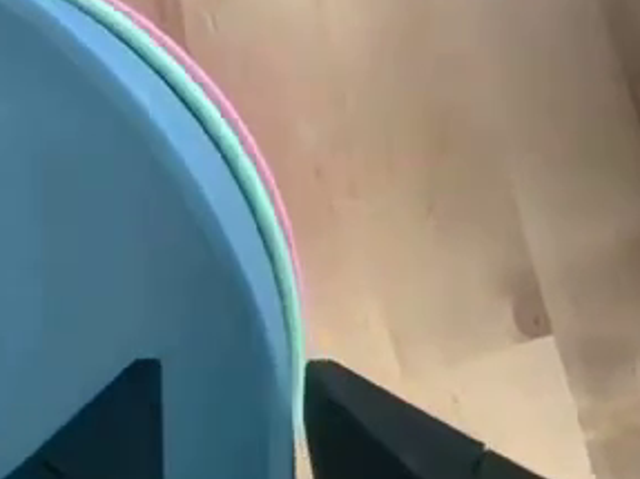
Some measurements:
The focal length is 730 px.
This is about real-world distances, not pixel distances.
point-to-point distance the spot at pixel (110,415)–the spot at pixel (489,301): 15.6 centimeters
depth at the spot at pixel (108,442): 7.3 centimeters
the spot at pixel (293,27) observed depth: 20.1 centimeters
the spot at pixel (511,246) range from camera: 21.5 centimeters
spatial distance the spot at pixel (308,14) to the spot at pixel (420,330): 9.5 centimeters
